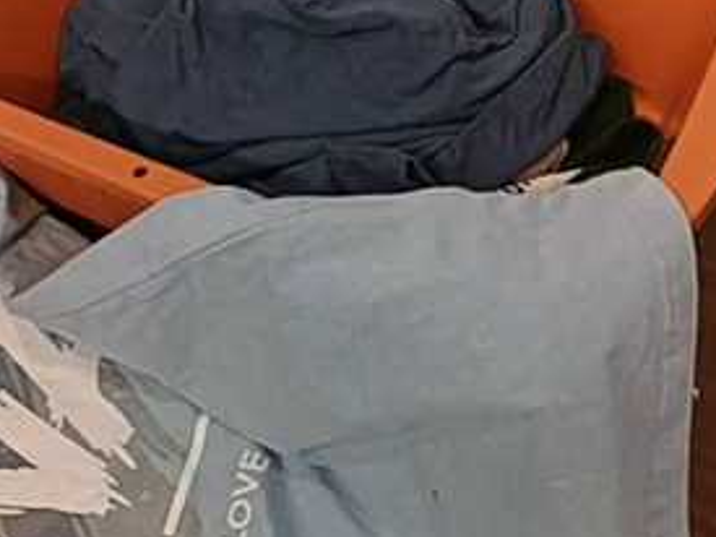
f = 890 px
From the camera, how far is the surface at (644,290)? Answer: approximately 0.286 m
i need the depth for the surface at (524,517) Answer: approximately 0.284 m
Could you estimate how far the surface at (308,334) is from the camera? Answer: approximately 0.305 m
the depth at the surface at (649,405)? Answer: approximately 0.282 m
